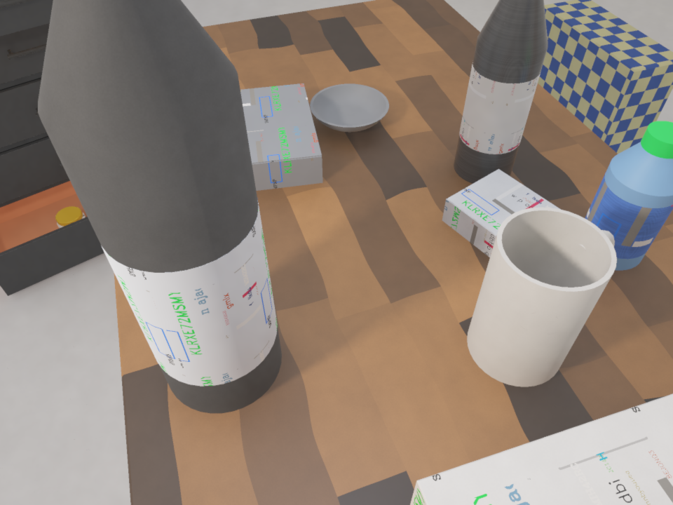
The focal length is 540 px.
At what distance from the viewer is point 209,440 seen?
37.2 centimetres

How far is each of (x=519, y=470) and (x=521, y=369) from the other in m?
0.099

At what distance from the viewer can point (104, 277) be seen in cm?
152.7

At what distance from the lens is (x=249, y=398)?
0.384 metres

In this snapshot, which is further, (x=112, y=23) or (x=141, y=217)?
(x=141, y=217)

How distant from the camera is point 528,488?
28.7cm

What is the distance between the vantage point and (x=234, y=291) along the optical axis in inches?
11.88

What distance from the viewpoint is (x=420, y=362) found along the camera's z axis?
41.2 centimetres

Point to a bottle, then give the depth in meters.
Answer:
[636,194], 0.415 meters

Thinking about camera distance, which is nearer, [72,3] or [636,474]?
[72,3]

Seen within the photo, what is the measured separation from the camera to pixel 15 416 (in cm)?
124.4

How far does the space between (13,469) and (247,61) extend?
1022mm

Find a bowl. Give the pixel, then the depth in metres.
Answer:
(349, 106), 0.644 metres

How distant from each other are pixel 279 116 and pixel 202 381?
0.322 meters

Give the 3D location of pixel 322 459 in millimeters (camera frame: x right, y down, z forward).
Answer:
(-10, 139, 362)

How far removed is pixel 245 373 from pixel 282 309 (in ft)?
0.310

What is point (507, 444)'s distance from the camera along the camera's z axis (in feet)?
1.208

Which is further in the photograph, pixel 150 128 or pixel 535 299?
pixel 535 299

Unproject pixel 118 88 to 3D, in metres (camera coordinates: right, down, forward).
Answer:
(-0.084, -0.063, 0.207)
